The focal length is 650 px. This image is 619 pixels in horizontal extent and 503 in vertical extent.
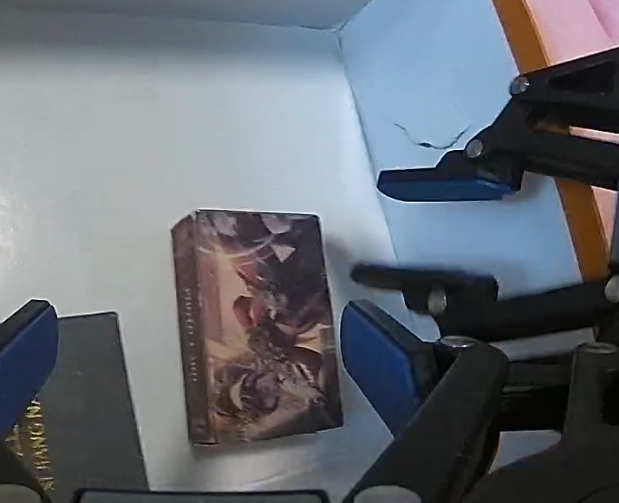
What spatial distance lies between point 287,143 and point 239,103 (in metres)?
0.029

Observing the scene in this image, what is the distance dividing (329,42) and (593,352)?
269mm

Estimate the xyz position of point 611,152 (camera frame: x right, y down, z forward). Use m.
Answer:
(0.095, -0.027, 0.184)

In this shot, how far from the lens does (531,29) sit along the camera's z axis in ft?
0.806

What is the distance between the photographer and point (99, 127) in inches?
9.87

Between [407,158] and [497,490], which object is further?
[407,158]

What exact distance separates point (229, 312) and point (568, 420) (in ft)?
0.533

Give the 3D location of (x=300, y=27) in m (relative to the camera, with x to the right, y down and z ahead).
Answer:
(-0.003, -0.116, 0.324)

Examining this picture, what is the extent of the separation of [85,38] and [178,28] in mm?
47

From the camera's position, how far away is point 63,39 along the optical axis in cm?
24.9

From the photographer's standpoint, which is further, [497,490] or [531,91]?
[531,91]

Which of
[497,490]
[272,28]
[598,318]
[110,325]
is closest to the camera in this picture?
[497,490]

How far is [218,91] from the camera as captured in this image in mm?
287

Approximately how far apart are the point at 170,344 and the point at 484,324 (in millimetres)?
119

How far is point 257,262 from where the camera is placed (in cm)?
23.8

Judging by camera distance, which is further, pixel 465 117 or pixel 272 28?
pixel 272 28

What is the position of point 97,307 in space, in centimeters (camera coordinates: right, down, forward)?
(-7.8, 2.2, 23.3)

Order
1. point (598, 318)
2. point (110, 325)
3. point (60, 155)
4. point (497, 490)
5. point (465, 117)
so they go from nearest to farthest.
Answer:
point (497, 490), point (598, 318), point (110, 325), point (60, 155), point (465, 117)

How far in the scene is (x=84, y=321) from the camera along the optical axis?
20.0cm

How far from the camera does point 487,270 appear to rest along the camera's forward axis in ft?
0.920

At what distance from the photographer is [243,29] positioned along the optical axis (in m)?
0.303

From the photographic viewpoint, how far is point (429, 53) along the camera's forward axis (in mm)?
291

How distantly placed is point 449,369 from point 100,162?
0.190 metres
